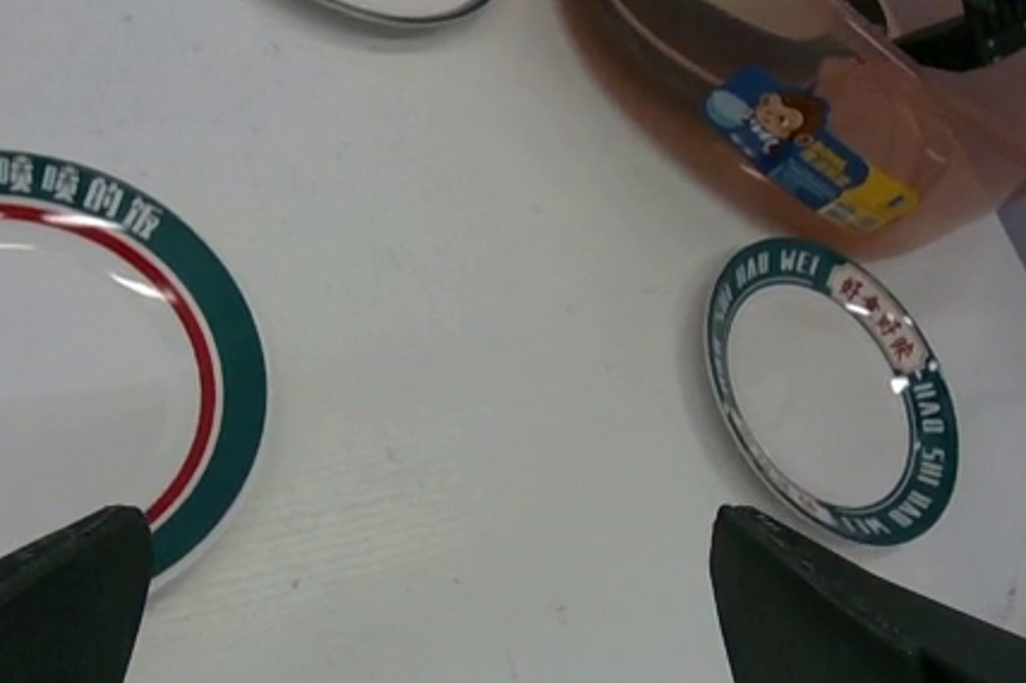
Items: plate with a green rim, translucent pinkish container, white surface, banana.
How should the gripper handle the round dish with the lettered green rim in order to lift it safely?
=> The gripper should grasp the dish gently by its rim and keep it level while lifting it slowly.
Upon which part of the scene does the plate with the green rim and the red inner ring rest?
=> The plate rests on the white surface.
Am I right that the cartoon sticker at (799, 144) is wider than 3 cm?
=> yes
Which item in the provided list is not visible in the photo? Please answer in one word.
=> Banana
